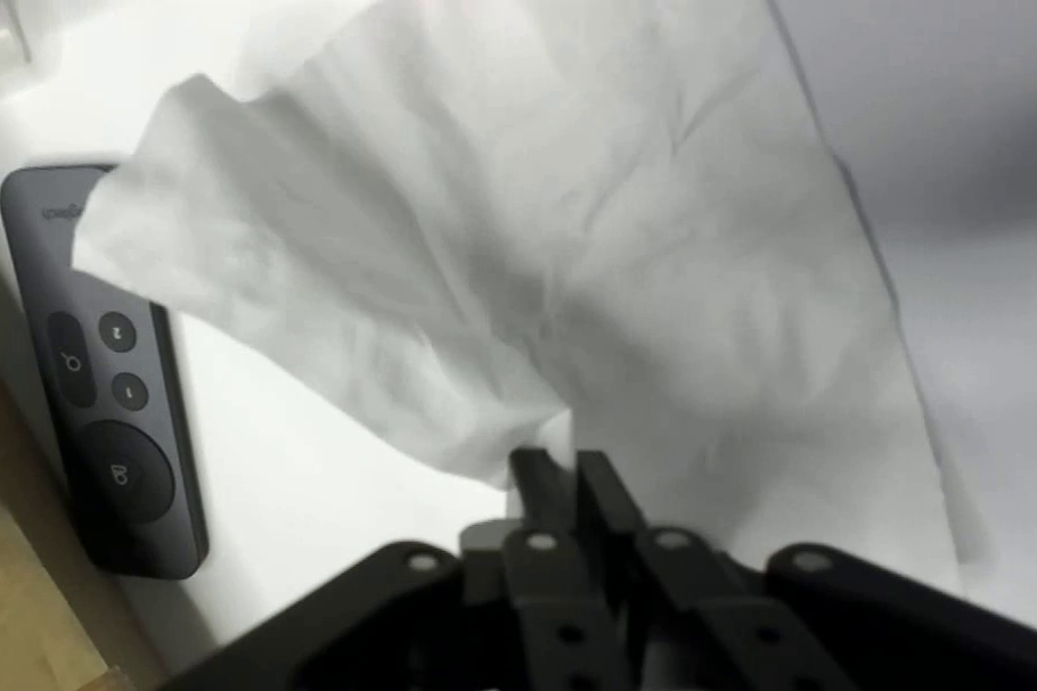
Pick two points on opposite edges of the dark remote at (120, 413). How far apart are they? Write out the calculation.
Real size ≈ 13.9 cm
Opposite edges: (58, 165), (161, 577)
Size in pixels = sqrt((161 - 58)^2 + (577 - 165)^2) = 425 px
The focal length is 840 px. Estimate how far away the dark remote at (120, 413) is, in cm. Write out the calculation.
Distance = focal length * real size / size in pixels = 840 * 13.9 / 425 = 27.5 cm
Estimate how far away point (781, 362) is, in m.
0.197
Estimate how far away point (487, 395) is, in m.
0.159
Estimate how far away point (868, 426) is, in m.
0.203
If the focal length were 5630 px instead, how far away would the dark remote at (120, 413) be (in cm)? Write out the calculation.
Distance = focal length * real size / size in pixels = 5630 * 13.9 / 425 = 184.1 cm
